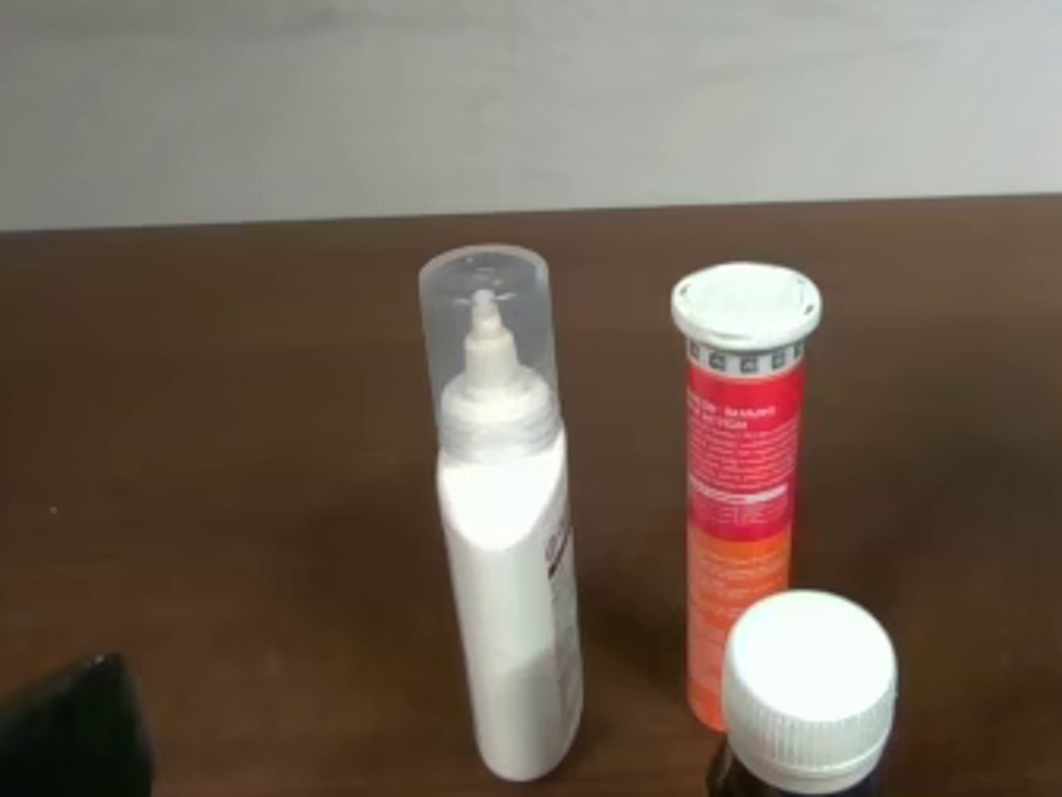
Relative to the dark bottle near column 811, row 666, the white bottle near column 502, row 464 is on the left in the image.
the on-screen vertical direction for getting the white bottle near column 502, row 464 to the dark bottle near column 811, row 666 is down
